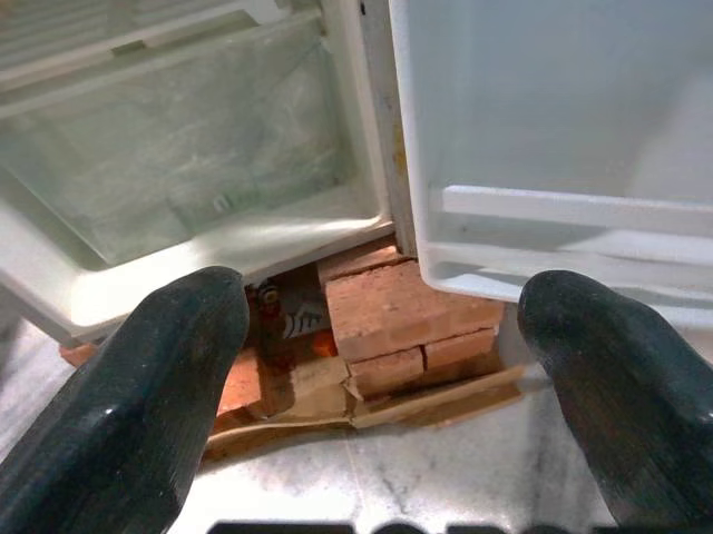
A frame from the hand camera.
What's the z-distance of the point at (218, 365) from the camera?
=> 3.4 inches
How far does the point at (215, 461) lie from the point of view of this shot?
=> 26.6 inches
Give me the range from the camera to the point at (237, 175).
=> 22.4 inches
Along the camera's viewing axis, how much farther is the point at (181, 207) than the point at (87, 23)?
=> 4.5 inches
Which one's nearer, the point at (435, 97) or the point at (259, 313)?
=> The point at (435, 97)
